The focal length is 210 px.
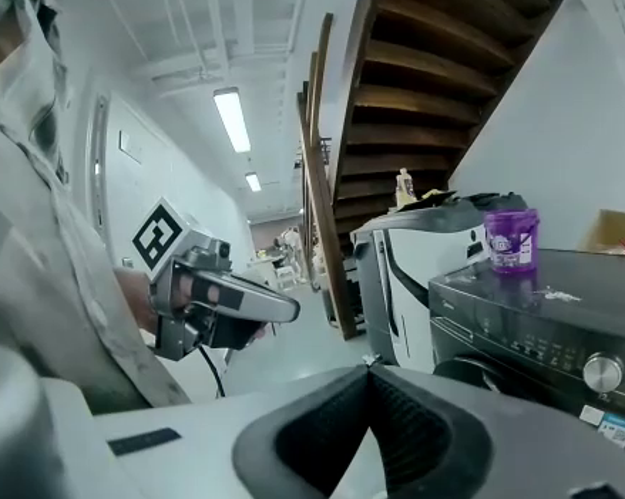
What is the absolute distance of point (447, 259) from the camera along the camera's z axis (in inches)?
30.16

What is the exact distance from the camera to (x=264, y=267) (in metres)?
4.477

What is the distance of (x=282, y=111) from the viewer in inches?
101.18

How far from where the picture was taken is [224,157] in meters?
3.670

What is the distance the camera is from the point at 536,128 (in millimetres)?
924

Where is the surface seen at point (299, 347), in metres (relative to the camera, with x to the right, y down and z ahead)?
(-0.163, 1.002, 2.115)

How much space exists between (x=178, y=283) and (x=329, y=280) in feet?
6.093

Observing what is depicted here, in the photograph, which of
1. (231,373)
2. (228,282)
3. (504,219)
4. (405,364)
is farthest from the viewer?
(231,373)

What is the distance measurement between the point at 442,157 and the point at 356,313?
1916mm

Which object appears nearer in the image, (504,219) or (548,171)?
(504,219)

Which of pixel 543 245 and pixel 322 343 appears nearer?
pixel 543 245

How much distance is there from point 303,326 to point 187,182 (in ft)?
6.912

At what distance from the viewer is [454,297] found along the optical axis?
1.523ft

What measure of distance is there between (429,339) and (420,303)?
0.177m

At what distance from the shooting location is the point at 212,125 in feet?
8.802

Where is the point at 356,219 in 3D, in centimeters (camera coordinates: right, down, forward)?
(45.4, -32.0, 221.4)

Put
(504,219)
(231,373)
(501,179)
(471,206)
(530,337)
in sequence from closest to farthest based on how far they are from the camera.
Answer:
1. (530,337)
2. (504,219)
3. (471,206)
4. (501,179)
5. (231,373)

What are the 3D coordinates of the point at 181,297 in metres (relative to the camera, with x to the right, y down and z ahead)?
(-0.131, 0.045, 0.205)

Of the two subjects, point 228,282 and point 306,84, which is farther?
point 306,84

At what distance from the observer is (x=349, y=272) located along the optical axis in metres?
2.217

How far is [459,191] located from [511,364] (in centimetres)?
208.5

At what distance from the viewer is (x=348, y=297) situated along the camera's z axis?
6.679 ft

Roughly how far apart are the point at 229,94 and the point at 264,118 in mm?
1182
